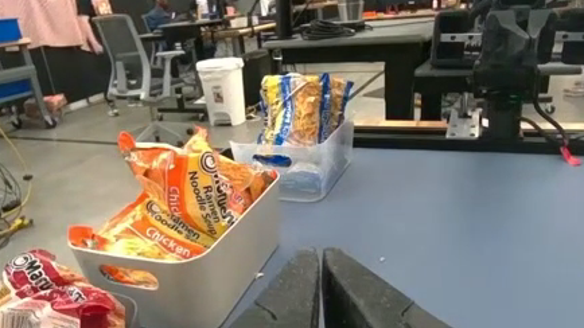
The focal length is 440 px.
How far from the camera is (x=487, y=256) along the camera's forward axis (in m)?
0.435

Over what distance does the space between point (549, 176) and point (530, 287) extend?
267mm

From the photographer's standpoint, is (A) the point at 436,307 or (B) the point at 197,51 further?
(B) the point at 197,51

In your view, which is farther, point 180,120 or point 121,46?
point 180,120

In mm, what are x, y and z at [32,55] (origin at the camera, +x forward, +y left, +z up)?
(4680, 2808, 1172)

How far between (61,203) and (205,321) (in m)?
2.856

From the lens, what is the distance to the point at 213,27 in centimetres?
436.9

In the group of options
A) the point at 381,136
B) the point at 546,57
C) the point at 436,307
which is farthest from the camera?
the point at 381,136

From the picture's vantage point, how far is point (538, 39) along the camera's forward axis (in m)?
0.503

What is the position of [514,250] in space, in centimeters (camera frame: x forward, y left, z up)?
(43.8, -22.4, -8.8)

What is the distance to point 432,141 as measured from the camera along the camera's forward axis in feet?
2.418

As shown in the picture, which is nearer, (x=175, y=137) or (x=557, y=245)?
(x=557, y=245)

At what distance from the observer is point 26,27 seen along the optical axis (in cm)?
461.0

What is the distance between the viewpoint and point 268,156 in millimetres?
585

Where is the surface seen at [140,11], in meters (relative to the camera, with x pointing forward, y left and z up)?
(4.387, 1.515, 1.521)

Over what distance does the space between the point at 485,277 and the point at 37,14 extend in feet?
17.644

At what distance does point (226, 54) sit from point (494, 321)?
4.575m

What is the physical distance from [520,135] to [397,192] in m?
0.255

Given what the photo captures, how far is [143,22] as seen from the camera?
4.257 meters

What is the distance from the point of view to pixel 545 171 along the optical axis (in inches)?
24.01

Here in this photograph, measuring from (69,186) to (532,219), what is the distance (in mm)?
3217

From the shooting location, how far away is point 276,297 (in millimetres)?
76

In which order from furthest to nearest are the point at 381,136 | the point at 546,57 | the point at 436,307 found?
the point at 381,136 → the point at 546,57 → the point at 436,307
